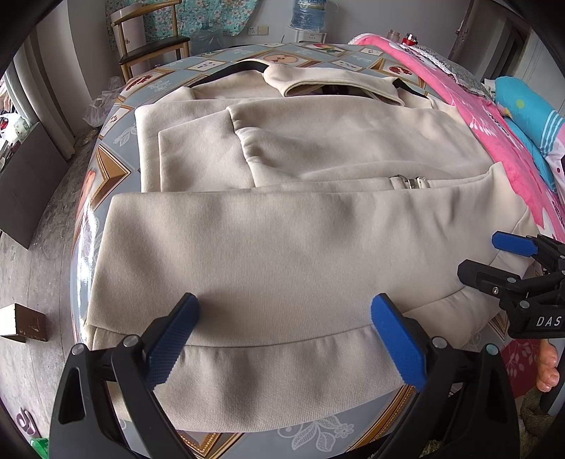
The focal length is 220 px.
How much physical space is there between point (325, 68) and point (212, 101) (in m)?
0.152

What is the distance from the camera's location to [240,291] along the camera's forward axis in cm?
11.2

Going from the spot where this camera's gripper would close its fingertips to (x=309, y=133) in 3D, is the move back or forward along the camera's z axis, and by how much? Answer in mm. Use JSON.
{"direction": "forward", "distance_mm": 57}

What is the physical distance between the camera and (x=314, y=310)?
0.110 m

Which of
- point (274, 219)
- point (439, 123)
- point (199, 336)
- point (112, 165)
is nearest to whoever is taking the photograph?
point (199, 336)

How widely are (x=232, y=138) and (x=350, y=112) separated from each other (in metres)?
0.141

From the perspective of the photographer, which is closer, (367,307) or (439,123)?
(367,307)

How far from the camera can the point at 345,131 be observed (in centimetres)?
19.4

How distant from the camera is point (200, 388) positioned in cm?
8.4

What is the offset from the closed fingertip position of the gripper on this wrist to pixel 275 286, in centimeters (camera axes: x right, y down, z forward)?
(-0.3, -0.8, -1.6)

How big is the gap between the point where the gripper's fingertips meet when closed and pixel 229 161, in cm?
9.8

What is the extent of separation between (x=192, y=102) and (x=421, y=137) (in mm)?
273

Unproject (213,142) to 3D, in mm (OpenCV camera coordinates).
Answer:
(-55, -75, 155)

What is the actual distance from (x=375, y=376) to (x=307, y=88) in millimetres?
278

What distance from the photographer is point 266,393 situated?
8.4cm

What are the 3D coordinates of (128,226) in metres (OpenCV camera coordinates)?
(-0.095, -0.007, 0.109)

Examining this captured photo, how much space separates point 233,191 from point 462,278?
17.1 centimetres

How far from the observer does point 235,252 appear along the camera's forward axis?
11.7 centimetres

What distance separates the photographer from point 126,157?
6.81 inches

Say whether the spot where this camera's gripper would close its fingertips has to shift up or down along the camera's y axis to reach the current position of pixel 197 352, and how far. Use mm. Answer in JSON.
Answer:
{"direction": "down", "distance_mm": 25}

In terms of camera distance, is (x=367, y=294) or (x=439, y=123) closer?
(x=367, y=294)

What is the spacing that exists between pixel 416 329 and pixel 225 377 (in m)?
0.091

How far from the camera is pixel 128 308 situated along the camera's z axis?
9.5 cm

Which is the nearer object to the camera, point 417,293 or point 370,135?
point 417,293

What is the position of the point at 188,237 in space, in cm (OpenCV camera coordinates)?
(-5.3, 0.0, 11.4)

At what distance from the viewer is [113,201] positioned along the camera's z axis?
4.42 inches

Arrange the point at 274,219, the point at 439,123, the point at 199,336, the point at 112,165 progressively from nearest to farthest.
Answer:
the point at 199,336 < the point at 274,219 < the point at 112,165 < the point at 439,123
